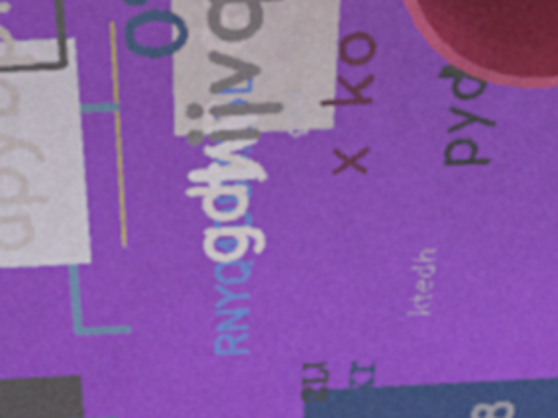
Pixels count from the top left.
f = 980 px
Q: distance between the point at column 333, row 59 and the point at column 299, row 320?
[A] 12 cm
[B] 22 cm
A
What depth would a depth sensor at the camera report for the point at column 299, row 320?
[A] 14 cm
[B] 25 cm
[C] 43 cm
C
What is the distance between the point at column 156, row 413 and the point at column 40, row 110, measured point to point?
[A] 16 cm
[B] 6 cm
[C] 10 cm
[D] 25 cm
A
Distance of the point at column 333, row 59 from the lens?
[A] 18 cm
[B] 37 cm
B
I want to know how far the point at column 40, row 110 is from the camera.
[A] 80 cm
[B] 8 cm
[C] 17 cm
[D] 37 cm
D
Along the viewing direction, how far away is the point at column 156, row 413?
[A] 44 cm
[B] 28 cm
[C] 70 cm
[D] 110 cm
A
